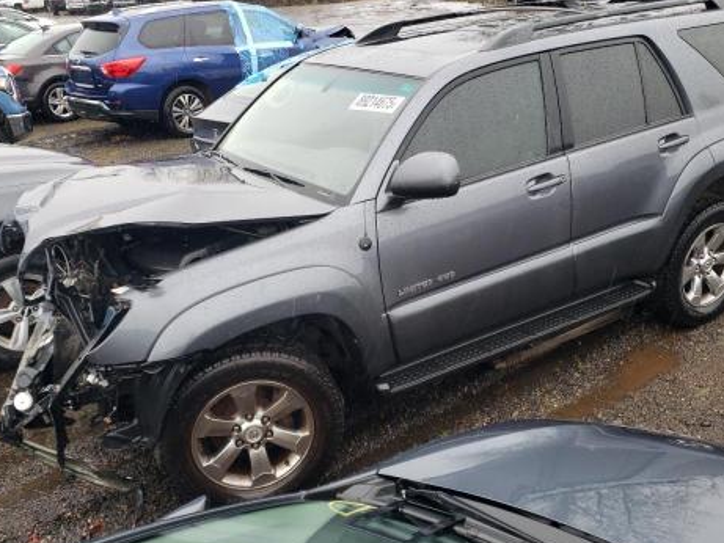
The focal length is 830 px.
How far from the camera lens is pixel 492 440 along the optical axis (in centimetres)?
249

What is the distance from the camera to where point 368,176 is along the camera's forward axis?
362cm

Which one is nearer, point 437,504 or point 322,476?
point 437,504

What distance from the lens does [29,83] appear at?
1254 centimetres

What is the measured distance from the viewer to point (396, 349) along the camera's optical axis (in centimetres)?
367

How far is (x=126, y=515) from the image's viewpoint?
3621 mm

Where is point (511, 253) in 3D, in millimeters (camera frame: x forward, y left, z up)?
(3925, -708, 85)

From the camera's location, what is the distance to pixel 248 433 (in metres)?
3.41

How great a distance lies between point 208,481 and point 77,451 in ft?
3.44

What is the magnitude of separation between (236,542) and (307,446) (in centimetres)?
157

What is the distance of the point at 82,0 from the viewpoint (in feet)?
143

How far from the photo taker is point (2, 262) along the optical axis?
184 inches

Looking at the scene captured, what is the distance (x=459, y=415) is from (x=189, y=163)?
187cm

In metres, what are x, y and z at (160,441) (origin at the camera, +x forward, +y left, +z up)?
(3.27, 0.79, -0.67)

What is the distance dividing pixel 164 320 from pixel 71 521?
1.14m

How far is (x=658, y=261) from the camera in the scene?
4502mm

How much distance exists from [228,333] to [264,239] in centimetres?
44

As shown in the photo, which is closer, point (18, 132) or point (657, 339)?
point (657, 339)

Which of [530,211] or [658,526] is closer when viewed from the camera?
[658,526]

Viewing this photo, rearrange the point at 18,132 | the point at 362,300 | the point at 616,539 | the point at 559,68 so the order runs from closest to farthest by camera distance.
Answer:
1. the point at 616,539
2. the point at 362,300
3. the point at 559,68
4. the point at 18,132

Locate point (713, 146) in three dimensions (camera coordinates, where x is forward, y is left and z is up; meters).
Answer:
(4.52, -1.93, 0.68)

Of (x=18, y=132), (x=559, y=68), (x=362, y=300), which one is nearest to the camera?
(x=362, y=300)

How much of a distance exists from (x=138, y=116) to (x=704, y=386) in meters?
8.43
